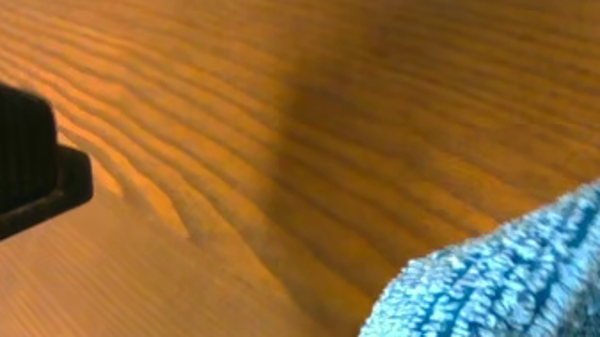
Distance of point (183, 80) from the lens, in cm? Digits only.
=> 32.0
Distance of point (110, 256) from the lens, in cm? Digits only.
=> 31.1
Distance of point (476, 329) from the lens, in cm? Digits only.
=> 8.8
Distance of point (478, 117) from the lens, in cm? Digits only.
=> 20.4
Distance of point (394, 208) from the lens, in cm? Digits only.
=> 21.4
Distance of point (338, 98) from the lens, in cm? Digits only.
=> 24.9
